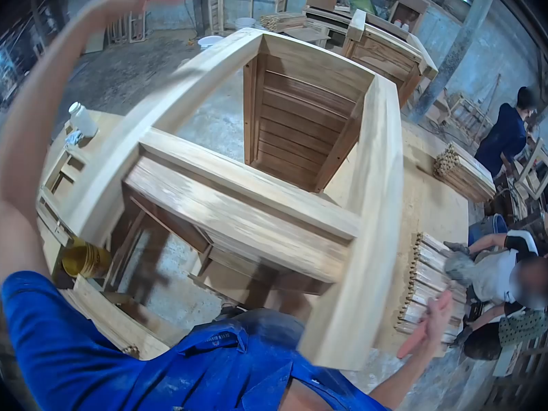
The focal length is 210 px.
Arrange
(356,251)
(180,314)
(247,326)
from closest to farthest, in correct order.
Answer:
(356,251)
(247,326)
(180,314)

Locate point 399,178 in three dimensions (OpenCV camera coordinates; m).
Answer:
(0.136, -0.028, 0.197)

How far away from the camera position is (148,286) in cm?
123.9

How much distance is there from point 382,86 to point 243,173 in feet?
0.94

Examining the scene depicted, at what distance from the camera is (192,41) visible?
7.775 feet

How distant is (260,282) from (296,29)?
91.19 inches

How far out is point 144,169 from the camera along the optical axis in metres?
0.17

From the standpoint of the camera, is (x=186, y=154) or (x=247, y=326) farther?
(x=247, y=326)

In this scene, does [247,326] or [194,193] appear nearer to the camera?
[194,193]

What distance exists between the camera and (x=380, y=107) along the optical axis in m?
0.24

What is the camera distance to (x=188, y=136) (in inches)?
66.40

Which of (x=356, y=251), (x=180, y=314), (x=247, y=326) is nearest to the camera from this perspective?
(x=356, y=251)

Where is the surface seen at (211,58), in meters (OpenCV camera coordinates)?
(-0.085, -0.200, 0.227)

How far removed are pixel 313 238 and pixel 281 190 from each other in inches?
1.88

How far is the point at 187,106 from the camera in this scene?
21.2cm

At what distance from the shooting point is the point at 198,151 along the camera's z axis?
0.17 m

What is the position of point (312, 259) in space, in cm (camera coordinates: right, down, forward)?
(3.1, 4.3, 16.2)

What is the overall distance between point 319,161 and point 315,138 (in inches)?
3.69

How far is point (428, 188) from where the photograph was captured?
0.84 meters

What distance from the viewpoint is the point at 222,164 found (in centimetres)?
16.7

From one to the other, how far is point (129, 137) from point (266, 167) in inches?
23.00

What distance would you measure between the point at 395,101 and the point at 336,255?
10.22 inches
